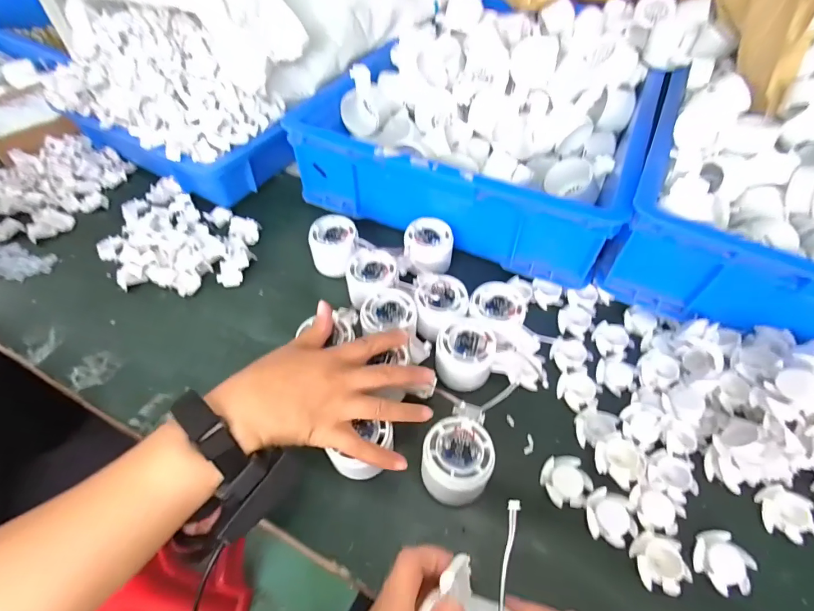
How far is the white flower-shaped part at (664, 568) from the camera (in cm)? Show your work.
Edge pixels: (645, 531), (676, 596)
Physical size ~ 5.8 cm
Size in the image = sqrt((676 - 645)**2 + (596 - 531)**2) = 72 px
Focal length ~ 430 px
Depth = focal length * physical size / size in the image = 430 * 5.8 / 72 = 34.6 cm
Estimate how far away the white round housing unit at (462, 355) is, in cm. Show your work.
Edge pixels: (465, 317), (465, 392)
Physical size ~ 7.6 cm
Size in the image = 392 - 317 = 75 px
Depth = focal length * physical size / size in the image = 430 * 7.6 / 75 = 43.6 cm
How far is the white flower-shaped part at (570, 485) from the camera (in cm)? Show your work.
Edge pixels: (539, 483), (593, 483)
Physical size ~ 4.7 cm
Size in the image = 593 - 539 = 54 px
Depth = focal length * physical size / size in the image = 430 * 4.7 / 54 = 37.4 cm
